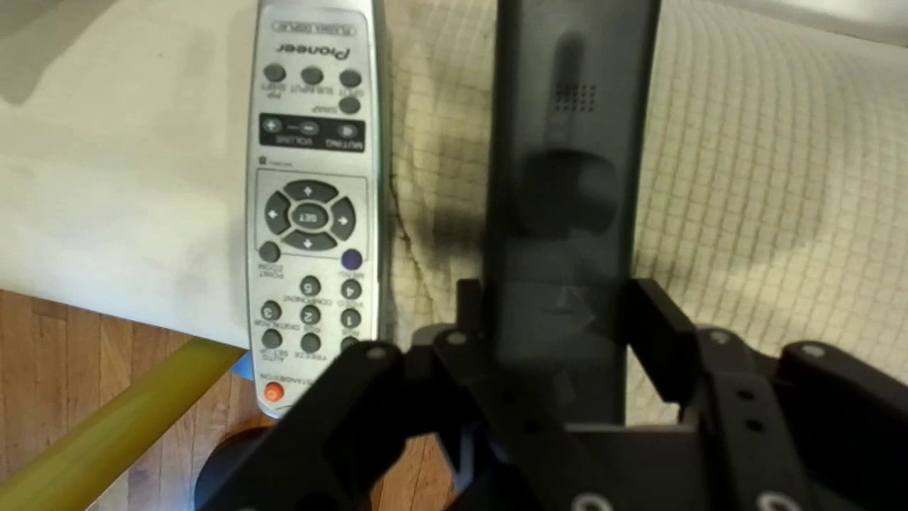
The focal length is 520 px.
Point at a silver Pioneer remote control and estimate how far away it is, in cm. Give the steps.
Pixel: (311, 177)
Endpoints: (247, 208), (387, 208)
Size in pixels = 387 - 247 = 140 px
Real size ~ 4.8 cm
Distance from the camera = focal length * real size / size in pixels = 520 * 4.8 / 140 = 17.8 cm
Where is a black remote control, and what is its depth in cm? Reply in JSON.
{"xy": [567, 248], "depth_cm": 16.7}
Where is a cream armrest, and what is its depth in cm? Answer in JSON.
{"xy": [141, 192], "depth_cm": 20.2}
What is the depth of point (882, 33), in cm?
34.2
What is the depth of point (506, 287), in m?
0.17
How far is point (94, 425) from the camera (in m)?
0.52
